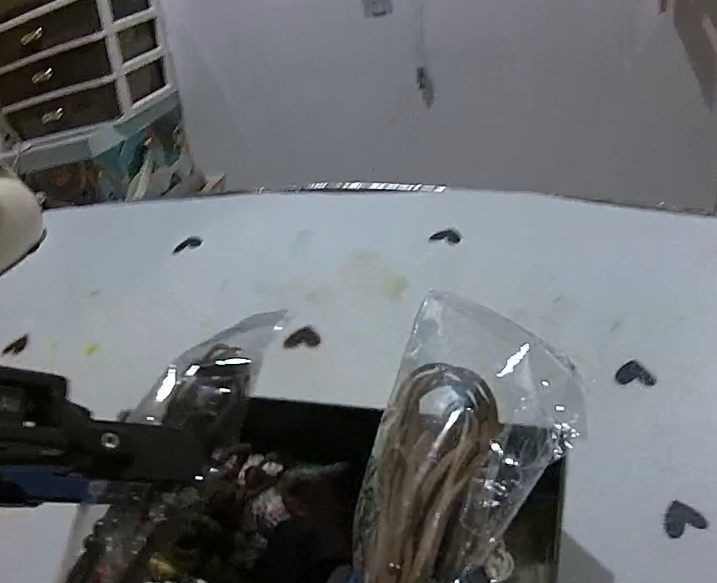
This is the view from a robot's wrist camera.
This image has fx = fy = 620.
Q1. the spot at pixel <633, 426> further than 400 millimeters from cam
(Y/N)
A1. N

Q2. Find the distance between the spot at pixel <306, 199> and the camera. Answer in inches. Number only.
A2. 25.8

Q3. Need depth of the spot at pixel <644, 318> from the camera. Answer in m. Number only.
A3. 0.417

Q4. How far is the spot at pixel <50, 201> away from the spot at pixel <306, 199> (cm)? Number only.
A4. 75.6

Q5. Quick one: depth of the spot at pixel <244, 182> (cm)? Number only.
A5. 140.7

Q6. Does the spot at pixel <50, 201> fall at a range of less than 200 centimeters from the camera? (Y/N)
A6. Y

